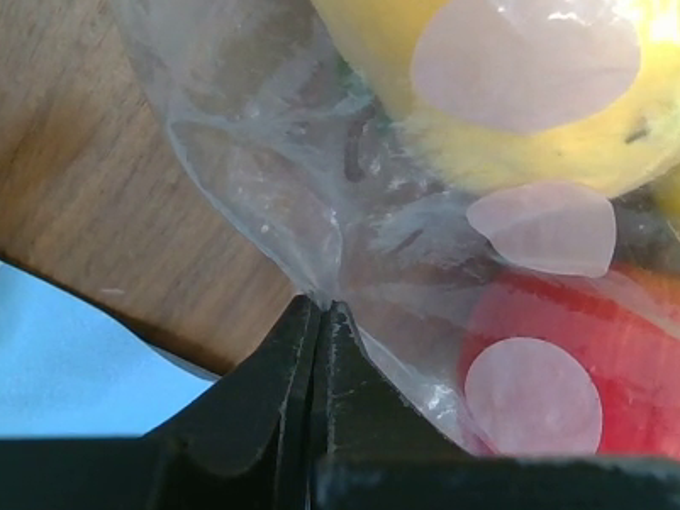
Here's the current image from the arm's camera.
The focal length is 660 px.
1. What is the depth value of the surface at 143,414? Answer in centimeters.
~21.0 cm
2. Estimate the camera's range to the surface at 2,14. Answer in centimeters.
~15.1 cm
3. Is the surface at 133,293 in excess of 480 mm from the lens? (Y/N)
N
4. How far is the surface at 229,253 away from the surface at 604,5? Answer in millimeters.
~122 mm
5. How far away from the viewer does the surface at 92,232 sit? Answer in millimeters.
~182 mm
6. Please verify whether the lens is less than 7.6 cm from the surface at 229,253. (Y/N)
N
